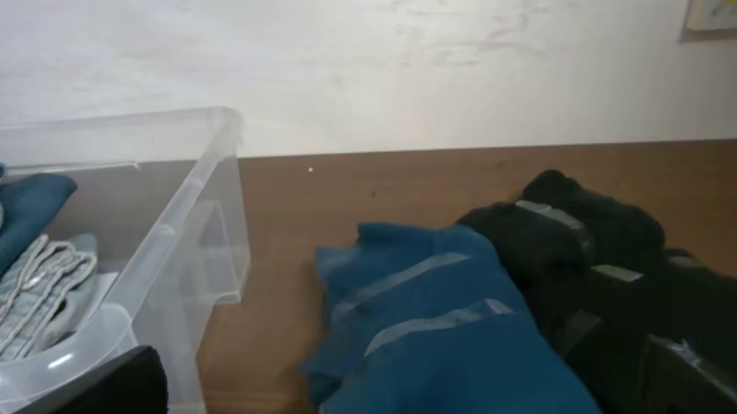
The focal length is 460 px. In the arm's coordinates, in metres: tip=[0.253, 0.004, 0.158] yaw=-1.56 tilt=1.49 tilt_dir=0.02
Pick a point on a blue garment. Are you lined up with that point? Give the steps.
Blue garment: at (441, 382)
Spot straight below the gripper: below the image
Gap right in the image ≈ 0.021 m
Gap up in the image ≈ 0.071 m
Image right, in the arm's axes = (cos(yaw), sin(yaw)) = (cos(-1.56), sin(-1.56)) = (0.011, -1.000)
Image up, in the arm's axes = (-sin(yaw), cos(yaw)) = (1.000, 0.011)
Move = gap right × image right + gap up × image up = 0.021 × (0.011, -1.000) + 0.071 × (1.000, 0.011) = (0.071, -0.020) m
Target = tip + move = (0.253, 0.004) + (0.071, -0.020) = (0.324, -0.016) m
Distance to move = √(0.071² + (-0.020)²) = 0.074 m
Lined up (within 0.02 m)? 0.074 ≥ 0.02, so no
